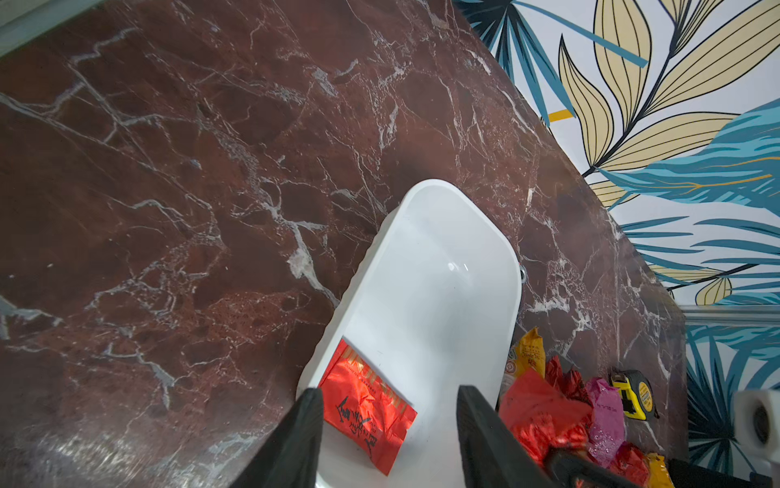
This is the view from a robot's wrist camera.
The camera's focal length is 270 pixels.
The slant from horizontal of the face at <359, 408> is 3 degrees.
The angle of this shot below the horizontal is 58 degrees.
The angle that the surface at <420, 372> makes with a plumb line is 89 degrees.
